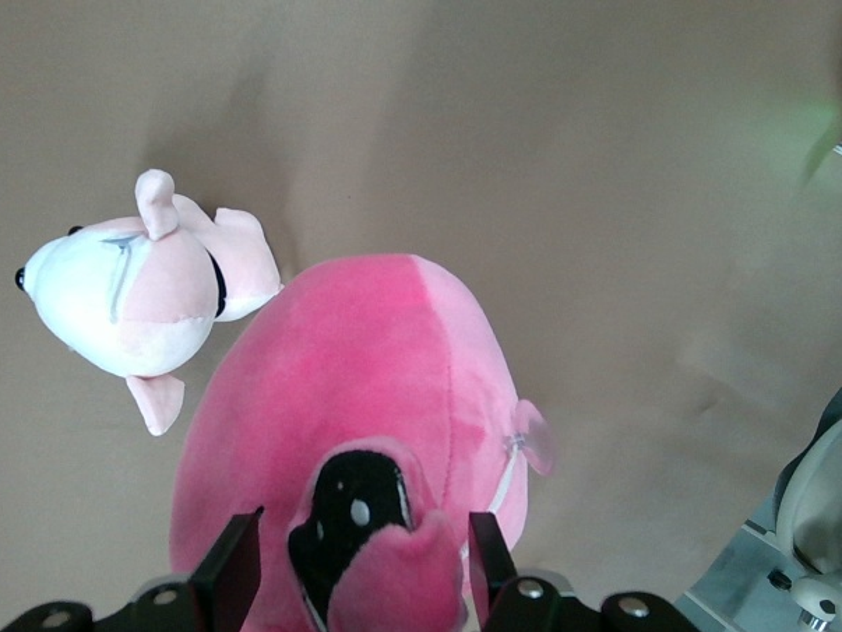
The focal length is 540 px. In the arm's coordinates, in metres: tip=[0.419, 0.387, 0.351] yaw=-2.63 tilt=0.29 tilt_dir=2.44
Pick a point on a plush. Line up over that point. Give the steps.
Plush: pixel (133, 290)
Spot straight below the gripper: (362, 534)
Error right in the image ≈ -0.124 m
Error up in the image ≈ 0.024 m
Image right, in the arm's axes = (cos(yaw), sin(yaw)) = (cos(-2.63), sin(-2.63)) = (-0.872, -0.490)
Image up, in the arm's axes = (-sin(yaw), cos(yaw)) = (0.490, -0.872)
Move = error right * image right + error up * image up = -0.124 * (-0.872, -0.490) + 0.024 * (0.490, -0.872) = (0.120, 0.040) m
Target = tip + move = (0.419, 0.387) + (0.120, 0.040) = (0.539, 0.427) m
Distance to move = sqrt(0.120^2 + 0.040^2) = 0.126 m
Already lined up (within 0.02 m)? 0.126 >= 0.02, so no
